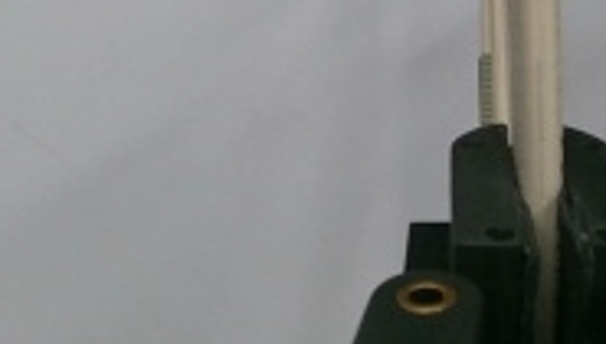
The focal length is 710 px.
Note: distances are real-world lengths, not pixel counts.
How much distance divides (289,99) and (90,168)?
0.086 m

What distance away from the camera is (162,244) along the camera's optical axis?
0.930 ft

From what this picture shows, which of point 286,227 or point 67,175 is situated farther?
point 67,175

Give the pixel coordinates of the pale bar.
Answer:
[532, 80]

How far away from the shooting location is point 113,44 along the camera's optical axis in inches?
14.06

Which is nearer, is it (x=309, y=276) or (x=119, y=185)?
(x=309, y=276)

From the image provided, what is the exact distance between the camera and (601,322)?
0.235 feet

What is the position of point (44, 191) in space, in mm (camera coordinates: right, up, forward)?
(-98, -7, 304)

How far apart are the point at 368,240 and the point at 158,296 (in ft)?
0.254

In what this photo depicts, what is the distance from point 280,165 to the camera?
30.4cm

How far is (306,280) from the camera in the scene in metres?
0.269

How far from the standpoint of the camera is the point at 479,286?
0.077m

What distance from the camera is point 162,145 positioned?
31.5 cm

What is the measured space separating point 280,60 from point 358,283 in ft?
0.412

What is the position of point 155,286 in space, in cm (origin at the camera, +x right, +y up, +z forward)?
(-5.1, -4.1, 27.2)

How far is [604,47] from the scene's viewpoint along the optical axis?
337 mm

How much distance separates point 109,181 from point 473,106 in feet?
0.514
